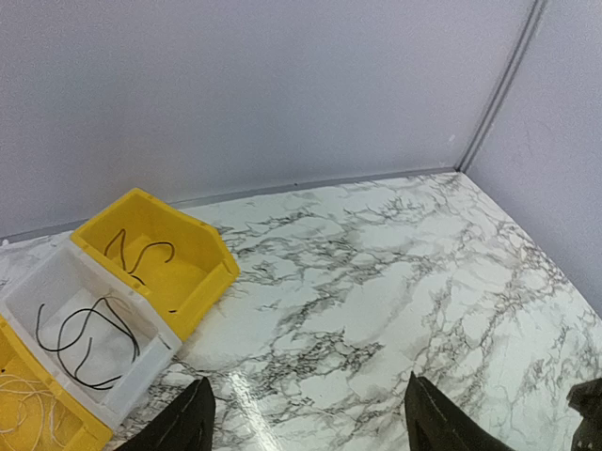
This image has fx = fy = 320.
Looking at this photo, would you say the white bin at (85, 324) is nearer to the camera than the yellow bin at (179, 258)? yep
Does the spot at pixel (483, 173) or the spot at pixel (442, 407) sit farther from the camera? the spot at pixel (483, 173)
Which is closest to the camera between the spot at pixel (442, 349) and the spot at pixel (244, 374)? the spot at pixel (244, 374)
